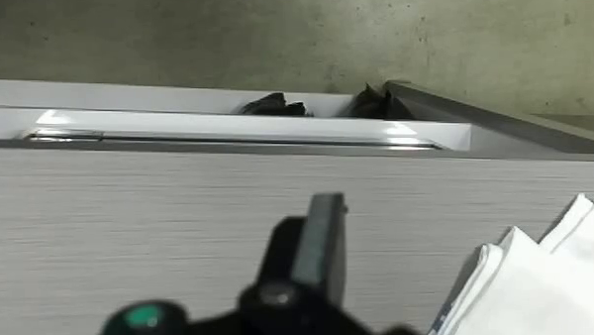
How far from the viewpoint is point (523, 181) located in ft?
1.944

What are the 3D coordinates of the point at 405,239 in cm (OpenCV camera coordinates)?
(8.9, 5.8, 58.7)

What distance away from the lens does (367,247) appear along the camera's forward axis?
584mm

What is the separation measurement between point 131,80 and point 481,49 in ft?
2.338

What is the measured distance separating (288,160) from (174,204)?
8.9 centimetres

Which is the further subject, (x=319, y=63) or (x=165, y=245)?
(x=319, y=63)

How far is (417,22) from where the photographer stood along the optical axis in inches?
58.38

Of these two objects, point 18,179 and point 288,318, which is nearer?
point 288,318

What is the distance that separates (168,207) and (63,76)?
94.2 centimetres

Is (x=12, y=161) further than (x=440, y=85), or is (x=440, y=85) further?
(x=440, y=85)

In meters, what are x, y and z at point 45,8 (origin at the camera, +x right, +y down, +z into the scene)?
(-0.451, -0.291, 1.394)

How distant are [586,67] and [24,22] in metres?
1.142

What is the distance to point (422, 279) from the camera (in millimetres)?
595

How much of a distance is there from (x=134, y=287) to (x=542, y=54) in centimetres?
121.2

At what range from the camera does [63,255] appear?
1.816ft

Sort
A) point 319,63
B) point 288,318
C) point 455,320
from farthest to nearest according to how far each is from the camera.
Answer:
point 319,63 > point 455,320 > point 288,318

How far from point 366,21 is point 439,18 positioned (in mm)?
155

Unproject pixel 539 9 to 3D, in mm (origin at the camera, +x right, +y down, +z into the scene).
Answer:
(523, -343, 1509)

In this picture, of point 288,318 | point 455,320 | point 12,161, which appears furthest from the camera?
point 455,320

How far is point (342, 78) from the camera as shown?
58.42 inches

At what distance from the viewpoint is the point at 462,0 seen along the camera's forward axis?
4.876ft

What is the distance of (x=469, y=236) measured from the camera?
1.951 feet

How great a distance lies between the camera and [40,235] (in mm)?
549
